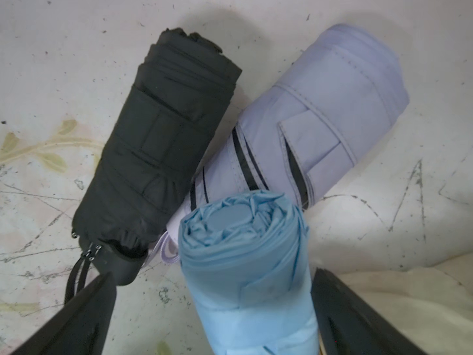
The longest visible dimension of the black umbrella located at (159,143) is 154 millimeters.
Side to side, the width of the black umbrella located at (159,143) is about 55 millimeters.
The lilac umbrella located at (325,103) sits 116 millimeters from the camera.
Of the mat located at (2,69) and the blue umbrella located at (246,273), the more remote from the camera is the mat.
